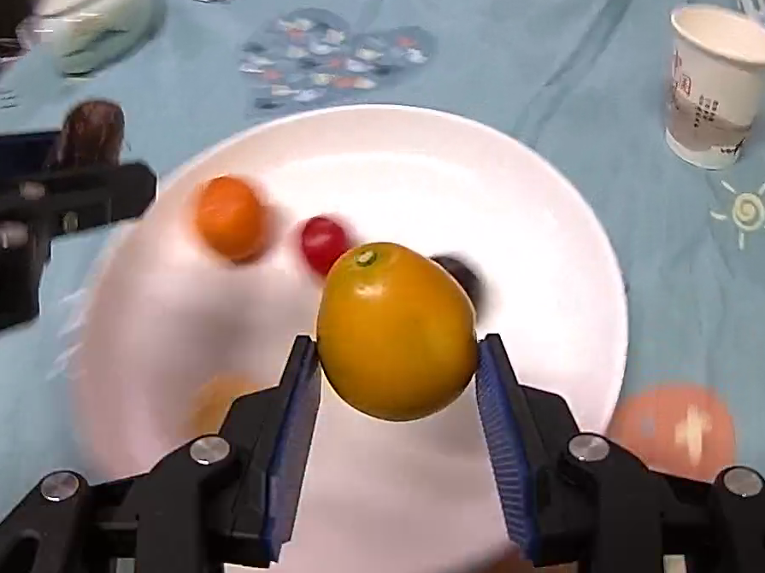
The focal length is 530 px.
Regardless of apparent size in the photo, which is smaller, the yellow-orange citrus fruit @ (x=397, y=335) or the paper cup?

yellow-orange citrus fruit

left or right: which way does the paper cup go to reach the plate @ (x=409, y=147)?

left

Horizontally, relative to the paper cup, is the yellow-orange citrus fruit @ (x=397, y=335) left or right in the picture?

left

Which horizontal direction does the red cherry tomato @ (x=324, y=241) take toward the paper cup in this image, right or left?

right

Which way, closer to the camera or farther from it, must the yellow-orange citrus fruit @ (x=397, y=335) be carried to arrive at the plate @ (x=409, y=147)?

farther

